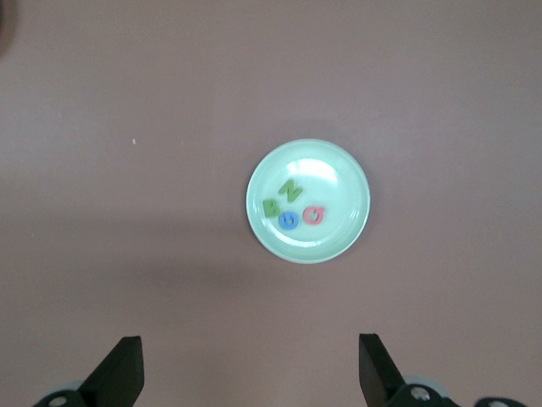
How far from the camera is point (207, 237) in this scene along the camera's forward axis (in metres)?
0.626

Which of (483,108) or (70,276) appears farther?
(70,276)

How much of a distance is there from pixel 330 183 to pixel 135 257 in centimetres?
35.6

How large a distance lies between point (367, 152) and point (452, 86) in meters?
0.170

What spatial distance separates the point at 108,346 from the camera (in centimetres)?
65.2

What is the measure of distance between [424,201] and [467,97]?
7.10 inches

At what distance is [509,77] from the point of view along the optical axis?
0.578m

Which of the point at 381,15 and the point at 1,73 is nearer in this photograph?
the point at 381,15

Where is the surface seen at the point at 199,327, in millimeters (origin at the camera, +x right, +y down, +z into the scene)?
(-125, 218, 641)

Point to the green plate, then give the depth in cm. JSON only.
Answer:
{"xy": [308, 201], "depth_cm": 60.7}

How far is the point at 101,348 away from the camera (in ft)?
2.142

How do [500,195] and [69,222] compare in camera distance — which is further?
[69,222]

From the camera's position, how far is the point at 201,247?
62.8cm

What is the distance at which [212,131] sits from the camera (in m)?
0.610

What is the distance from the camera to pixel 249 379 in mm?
644

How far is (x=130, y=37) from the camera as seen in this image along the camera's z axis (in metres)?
0.604

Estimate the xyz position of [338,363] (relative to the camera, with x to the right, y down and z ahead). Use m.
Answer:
(0.118, 0.280, 0.633)

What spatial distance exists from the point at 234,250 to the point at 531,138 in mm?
520
